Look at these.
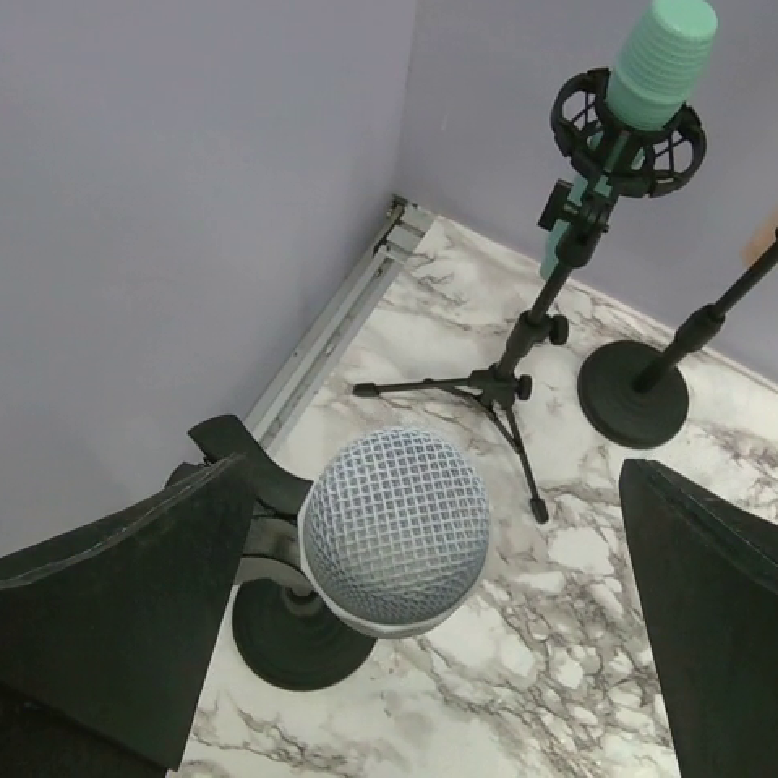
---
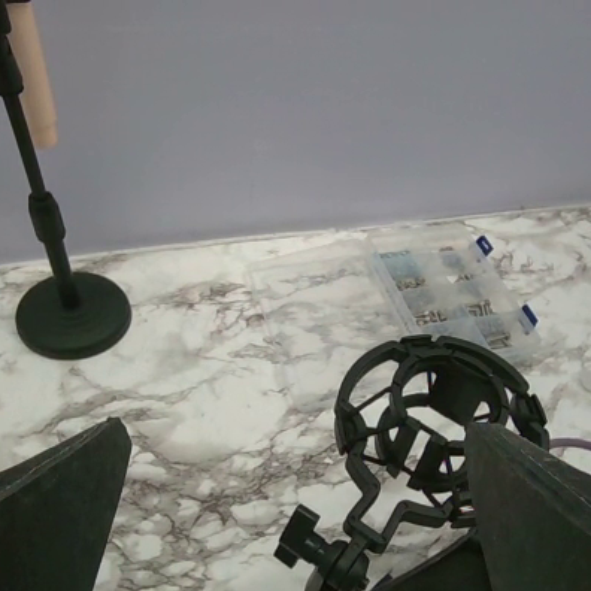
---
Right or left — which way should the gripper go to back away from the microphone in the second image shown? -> right
